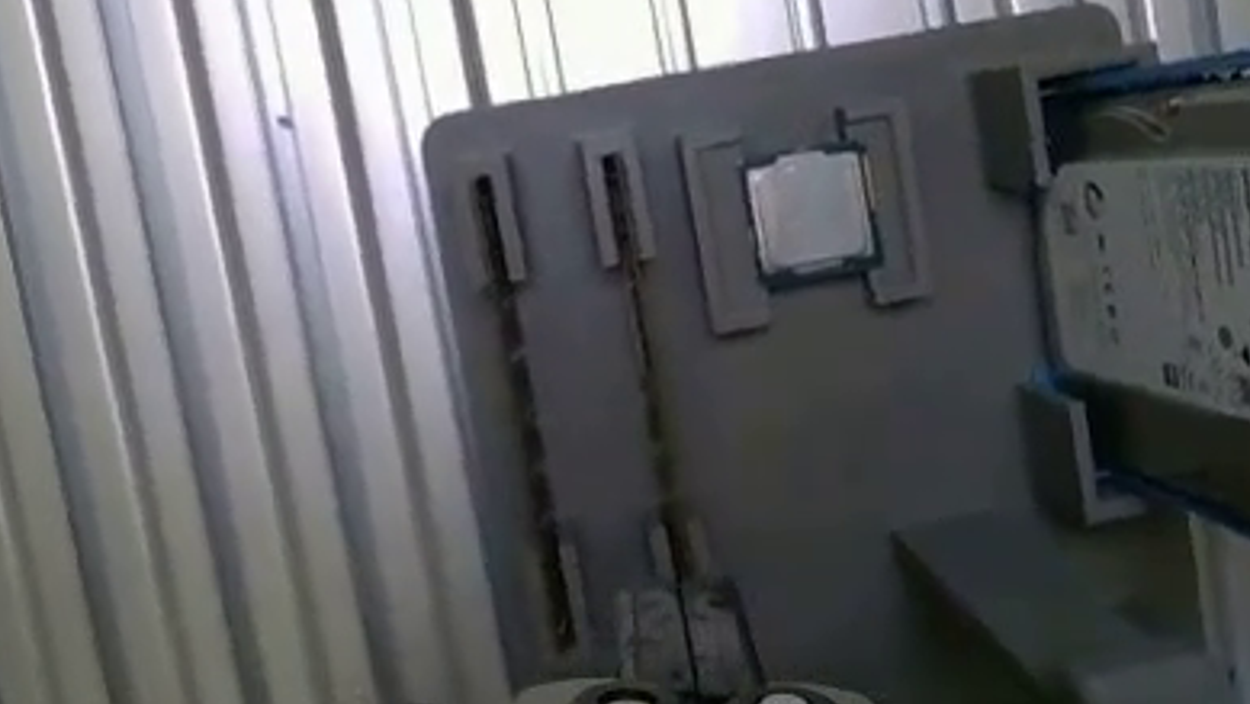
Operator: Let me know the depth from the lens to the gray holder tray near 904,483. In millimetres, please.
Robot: about 376 mm
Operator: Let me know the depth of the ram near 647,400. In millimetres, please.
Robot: about 369 mm
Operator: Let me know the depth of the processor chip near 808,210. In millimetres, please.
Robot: about 357 mm
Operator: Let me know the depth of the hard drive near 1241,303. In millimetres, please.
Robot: about 270 mm
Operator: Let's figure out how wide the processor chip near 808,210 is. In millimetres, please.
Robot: about 33 mm
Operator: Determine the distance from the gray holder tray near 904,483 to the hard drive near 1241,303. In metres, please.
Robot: about 0.128 m
